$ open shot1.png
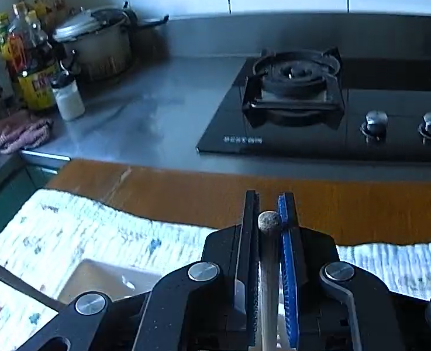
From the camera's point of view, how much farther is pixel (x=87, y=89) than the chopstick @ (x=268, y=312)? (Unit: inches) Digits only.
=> 32.9
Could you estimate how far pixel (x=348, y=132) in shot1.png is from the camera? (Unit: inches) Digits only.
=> 24.5
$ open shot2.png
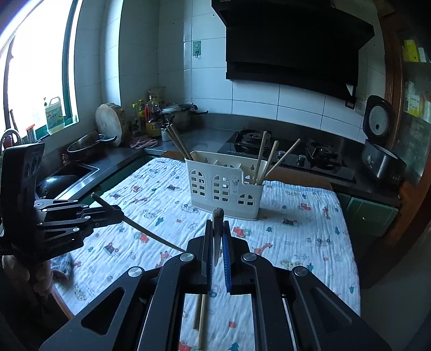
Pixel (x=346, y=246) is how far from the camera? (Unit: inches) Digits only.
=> 12.4
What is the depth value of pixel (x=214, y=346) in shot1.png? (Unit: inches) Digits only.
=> 3.0
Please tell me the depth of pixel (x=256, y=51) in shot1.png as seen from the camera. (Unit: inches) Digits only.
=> 37.7
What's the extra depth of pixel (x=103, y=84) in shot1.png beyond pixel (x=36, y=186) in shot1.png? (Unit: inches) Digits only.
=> 6.0
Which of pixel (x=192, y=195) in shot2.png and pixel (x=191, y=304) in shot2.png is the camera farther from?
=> pixel (x=192, y=195) in shot2.png
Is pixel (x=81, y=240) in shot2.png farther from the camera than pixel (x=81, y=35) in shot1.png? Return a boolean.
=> false
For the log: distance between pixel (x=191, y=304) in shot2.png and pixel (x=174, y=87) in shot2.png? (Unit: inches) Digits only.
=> 55.5
